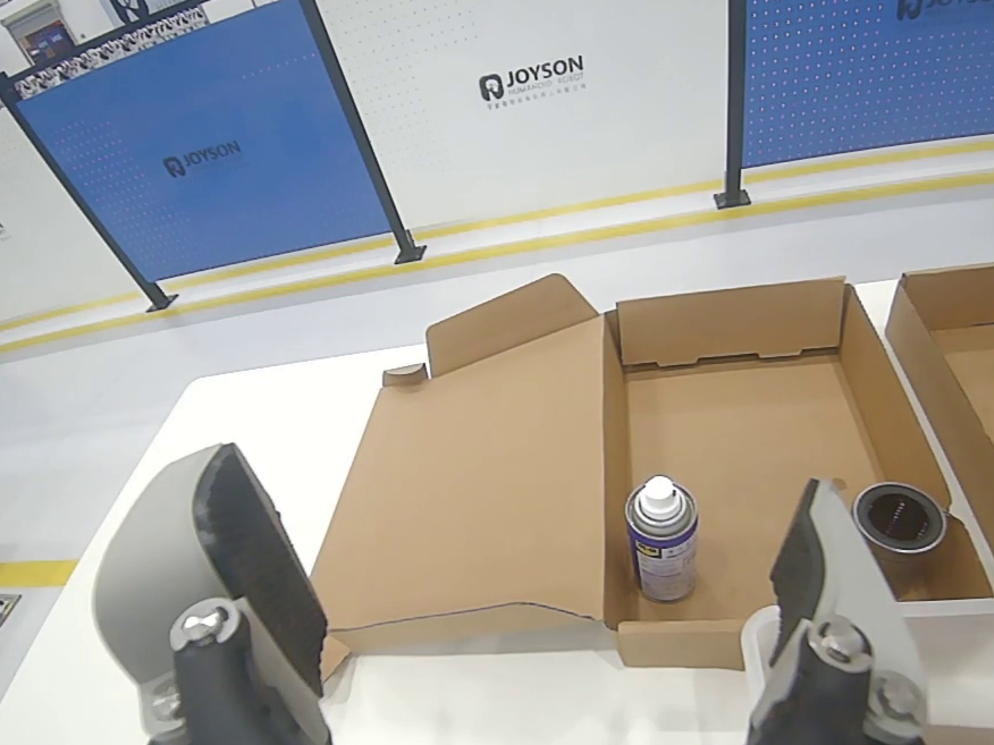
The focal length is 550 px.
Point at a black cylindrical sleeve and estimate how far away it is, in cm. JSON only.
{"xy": [900, 524], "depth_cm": 33.1}
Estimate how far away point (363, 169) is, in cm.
232.7
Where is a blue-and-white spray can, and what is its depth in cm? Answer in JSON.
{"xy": [663, 538], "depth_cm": 32.5}
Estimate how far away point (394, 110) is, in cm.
214.2
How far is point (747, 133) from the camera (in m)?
2.13
